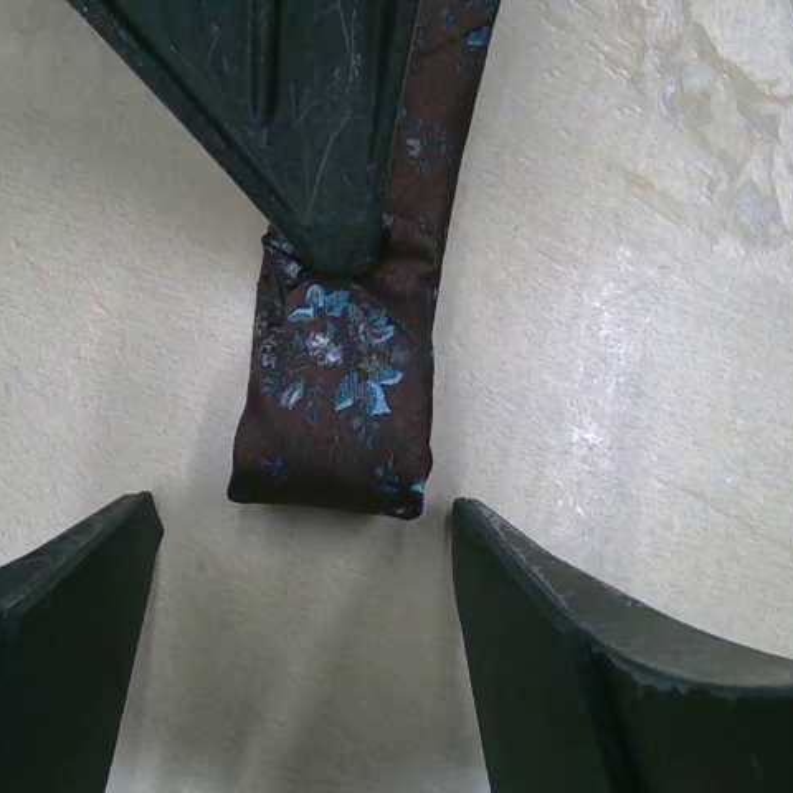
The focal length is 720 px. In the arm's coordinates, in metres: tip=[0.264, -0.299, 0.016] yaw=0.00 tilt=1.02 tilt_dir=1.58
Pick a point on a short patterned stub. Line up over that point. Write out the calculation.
Short patterned stub: at (339, 405)
Where the gripper would land: (302, 517)
Gap right in the picture ≈ 0.008 m
Gap up in the picture ≈ 0.022 m
Picture right, in the arm's axes = (cos(yaw), sin(yaw)) = (cos(0.00), sin(0.00)) = (1.000, 0.000)
Picture up, in the arm's axes = (-sin(yaw), cos(yaw)) = (0.000, 1.000)
Move = gap right · picture right + gap up · picture up = 0.008 · (1.000, 0.000) + 0.022 · (0.000, 1.000) = (0.008, 0.022) m
Target = tip + move = (0.264, -0.299) + (0.008, 0.022) = (0.272, -0.277) m
Distance to move = √(0.008² + 0.022²) = 0.023 m
Lined up before the move (within 0.02 m)? 0.023 ≥ 0.02, so no
